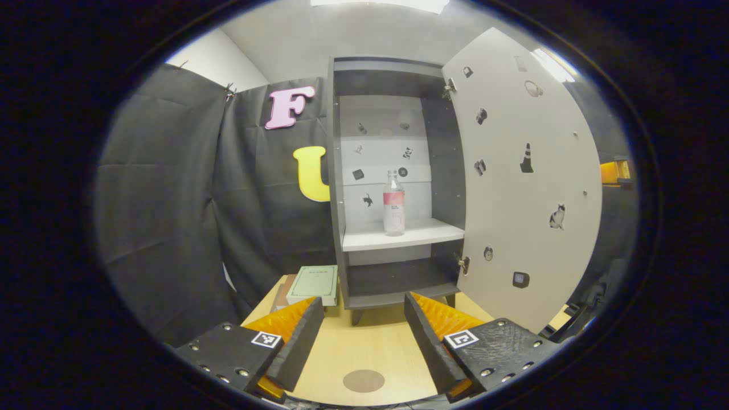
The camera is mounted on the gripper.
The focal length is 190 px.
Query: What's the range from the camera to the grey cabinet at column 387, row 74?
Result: 451 mm, roughly.
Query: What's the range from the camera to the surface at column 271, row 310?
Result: 545 mm, roughly.
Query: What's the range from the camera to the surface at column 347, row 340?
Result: 443 mm, roughly.
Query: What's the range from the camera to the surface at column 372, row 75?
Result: 465 mm, roughly.
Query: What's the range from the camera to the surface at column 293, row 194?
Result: 891 mm, roughly.
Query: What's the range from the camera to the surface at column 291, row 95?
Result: 873 mm, roughly.
